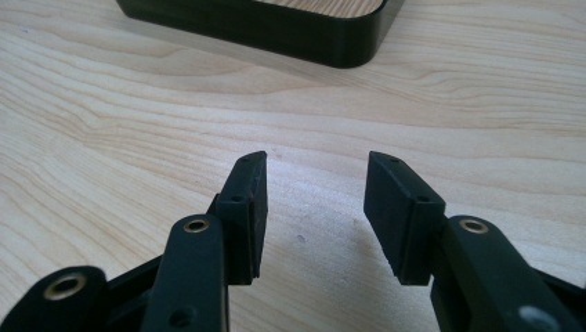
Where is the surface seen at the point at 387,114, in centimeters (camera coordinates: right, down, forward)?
(4.7, -2.5, 14.8)

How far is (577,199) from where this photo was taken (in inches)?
4.59

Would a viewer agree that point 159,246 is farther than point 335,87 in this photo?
No

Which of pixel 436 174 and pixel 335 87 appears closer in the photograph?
pixel 436 174

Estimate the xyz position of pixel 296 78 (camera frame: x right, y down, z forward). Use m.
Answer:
(0.002, -0.049, 0.169)

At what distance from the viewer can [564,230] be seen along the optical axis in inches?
4.38

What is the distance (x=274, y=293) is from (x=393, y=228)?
5.4 cm

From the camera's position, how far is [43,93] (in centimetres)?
18.6

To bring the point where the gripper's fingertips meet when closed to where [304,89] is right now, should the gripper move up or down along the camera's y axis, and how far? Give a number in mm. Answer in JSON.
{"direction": "up", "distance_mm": 48}

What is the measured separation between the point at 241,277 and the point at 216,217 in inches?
0.66

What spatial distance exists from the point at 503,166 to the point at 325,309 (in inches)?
3.76

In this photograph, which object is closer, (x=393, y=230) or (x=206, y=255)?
(x=206, y=255)

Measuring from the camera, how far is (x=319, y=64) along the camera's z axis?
0.564ft

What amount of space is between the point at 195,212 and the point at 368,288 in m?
0.077

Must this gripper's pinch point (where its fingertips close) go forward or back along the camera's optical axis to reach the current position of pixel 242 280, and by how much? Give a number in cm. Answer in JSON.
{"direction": "back", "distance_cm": 3.7}

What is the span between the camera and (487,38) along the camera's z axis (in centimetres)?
16.9

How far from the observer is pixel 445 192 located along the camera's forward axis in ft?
0.405

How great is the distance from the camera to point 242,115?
0.158 metres

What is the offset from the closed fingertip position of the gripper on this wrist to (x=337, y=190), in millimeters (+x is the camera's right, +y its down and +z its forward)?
(11, 4, 17)

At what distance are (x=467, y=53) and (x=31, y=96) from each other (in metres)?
0.261

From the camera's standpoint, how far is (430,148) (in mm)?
135

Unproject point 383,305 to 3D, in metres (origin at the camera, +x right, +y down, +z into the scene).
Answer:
(0.032, 0.049, 0.105)

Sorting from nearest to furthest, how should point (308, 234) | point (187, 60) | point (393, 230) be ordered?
point (393, 230), point (308, 234), point (187, 60)

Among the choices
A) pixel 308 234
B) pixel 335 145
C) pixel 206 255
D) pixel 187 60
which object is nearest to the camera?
pixel 206 255

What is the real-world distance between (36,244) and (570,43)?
281 mm

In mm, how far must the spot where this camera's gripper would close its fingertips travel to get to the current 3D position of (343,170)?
26

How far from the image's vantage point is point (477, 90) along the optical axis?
0.150 metres
